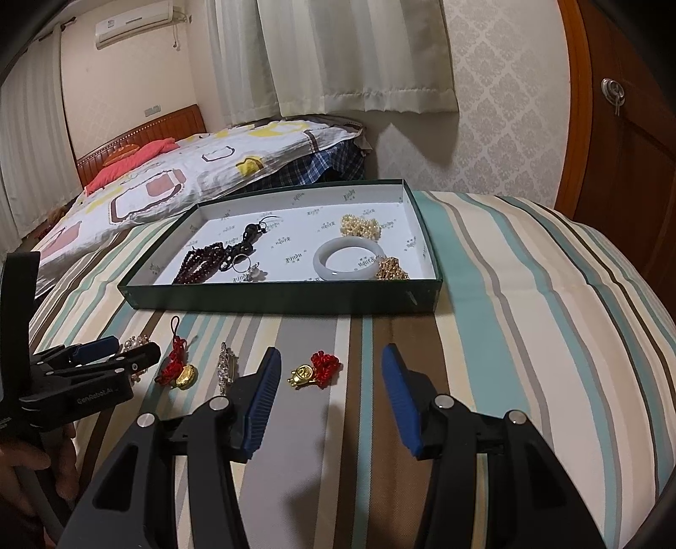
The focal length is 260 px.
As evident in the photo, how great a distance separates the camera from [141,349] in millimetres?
158

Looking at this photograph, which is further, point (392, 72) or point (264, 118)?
point (264, 118)

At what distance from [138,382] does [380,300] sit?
216mm

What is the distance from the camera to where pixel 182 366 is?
175 millimetres

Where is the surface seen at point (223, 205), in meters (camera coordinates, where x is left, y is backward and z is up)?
(0.168, -0.372, 0.133)

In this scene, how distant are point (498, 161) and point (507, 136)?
0.09 m

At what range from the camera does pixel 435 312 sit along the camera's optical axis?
193 millimetres

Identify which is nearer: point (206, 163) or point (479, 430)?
point (479, 430)

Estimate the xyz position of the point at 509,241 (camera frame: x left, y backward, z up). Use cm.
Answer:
(-21.8, -25.4, 5.8)

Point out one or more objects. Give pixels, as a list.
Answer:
- white bangle (349, 262)
- wooden door (625, 169)

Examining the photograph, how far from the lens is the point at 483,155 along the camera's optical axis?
57.8 centimetres

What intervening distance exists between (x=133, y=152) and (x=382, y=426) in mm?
2457

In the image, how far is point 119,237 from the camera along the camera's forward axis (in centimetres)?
44.7

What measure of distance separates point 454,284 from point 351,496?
0.616 ft

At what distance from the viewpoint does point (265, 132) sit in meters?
0.85

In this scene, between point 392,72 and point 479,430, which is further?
point 392,72

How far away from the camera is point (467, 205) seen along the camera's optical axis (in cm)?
33.4

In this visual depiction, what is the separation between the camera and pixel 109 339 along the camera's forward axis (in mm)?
186
